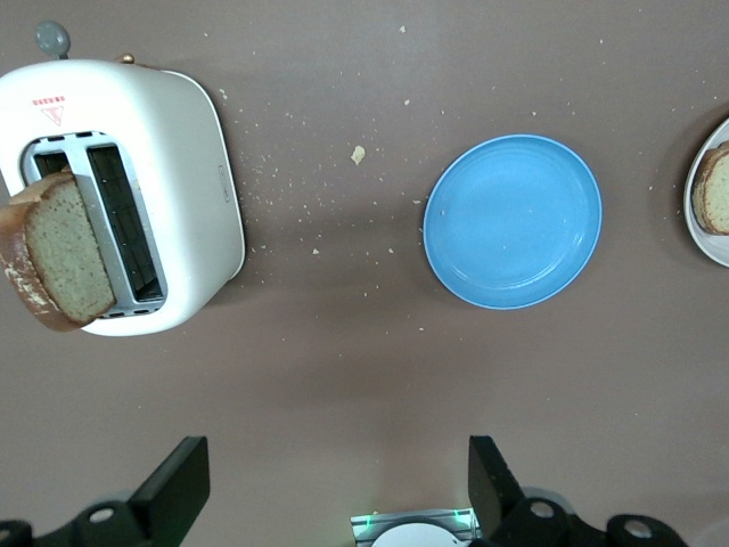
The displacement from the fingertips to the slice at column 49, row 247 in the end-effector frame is 211 mm left, 71 mm up and 145 mm forward.
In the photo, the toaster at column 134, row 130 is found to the left of the gripper.
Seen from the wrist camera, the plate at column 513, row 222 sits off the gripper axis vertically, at 96 mm up.
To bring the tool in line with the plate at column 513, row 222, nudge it right.
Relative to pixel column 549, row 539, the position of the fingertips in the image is higher.
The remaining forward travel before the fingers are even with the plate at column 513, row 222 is 352 mm.
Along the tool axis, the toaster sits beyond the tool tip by 177 mm.
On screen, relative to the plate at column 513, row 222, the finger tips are lower.
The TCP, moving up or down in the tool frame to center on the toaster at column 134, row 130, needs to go 158 mm up.
